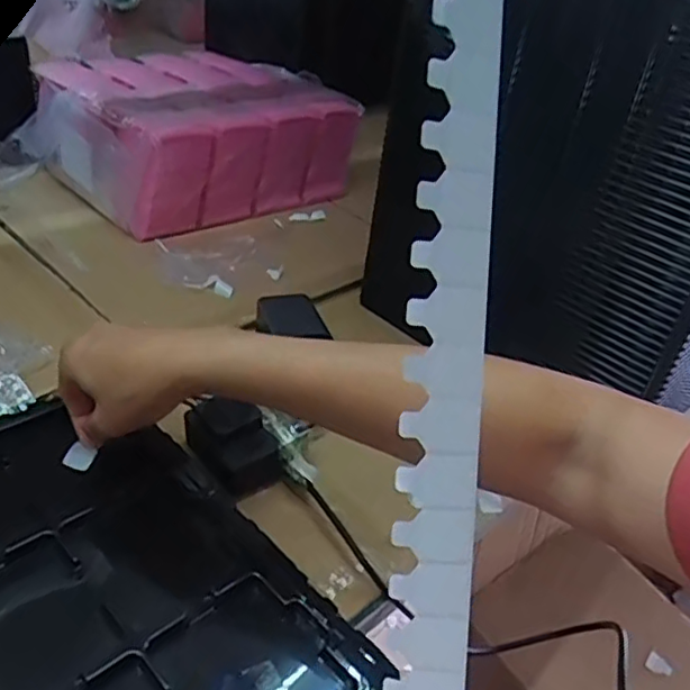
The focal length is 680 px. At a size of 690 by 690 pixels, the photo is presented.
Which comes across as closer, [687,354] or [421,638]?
[421,638]

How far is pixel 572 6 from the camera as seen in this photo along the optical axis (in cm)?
54.4

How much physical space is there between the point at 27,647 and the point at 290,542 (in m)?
0.192

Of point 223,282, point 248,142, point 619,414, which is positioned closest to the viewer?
point 619,414

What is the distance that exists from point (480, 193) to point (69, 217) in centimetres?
70.8

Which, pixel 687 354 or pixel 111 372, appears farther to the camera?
pixel 687 354

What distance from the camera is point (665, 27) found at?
48.1 centimetres

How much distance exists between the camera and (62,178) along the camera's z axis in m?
0.883

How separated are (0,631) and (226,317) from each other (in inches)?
15.82

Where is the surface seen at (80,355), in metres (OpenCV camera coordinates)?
(-0.170, 0.007, 0.440)

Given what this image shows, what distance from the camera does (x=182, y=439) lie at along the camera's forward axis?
56.0 centimetres

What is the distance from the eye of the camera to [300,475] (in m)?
0.531

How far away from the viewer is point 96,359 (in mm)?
432

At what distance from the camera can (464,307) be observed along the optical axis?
0.812 ft

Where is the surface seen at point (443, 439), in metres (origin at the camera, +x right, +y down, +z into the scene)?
(0.036, 0.034, 0.248)

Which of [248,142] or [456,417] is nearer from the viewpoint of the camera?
[456,417]

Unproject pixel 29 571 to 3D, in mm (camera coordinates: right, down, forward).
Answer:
(-191, 137, 415)

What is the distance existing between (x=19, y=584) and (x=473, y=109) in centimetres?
36.7

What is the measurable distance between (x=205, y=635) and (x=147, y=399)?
147mm

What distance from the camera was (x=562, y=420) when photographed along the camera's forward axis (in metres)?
0.361

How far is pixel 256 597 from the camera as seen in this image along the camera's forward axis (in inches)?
16.86

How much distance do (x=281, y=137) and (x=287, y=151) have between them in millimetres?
23

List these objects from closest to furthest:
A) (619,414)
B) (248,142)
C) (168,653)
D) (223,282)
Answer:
(619,414)
(168,653)
(223,282)
(248,142)
